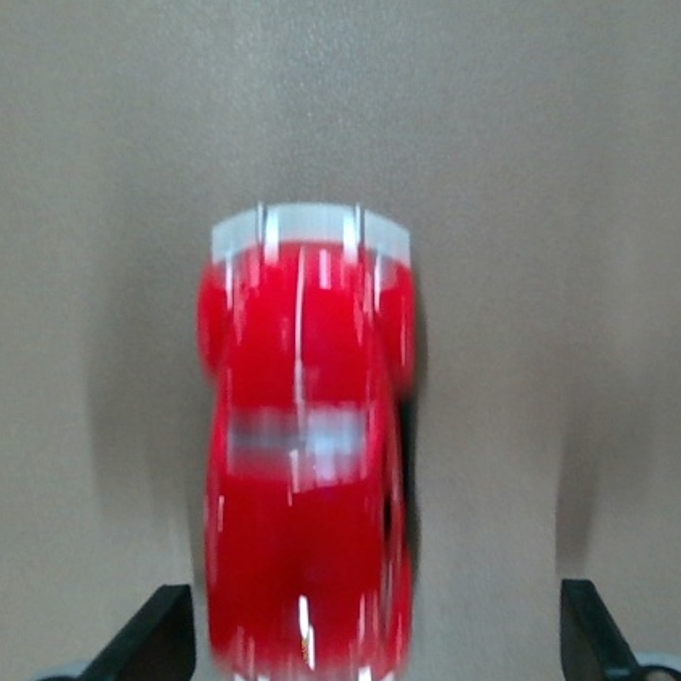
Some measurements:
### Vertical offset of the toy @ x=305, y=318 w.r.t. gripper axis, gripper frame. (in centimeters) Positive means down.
-7.3

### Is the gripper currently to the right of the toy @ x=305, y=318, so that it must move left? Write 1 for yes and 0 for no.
1

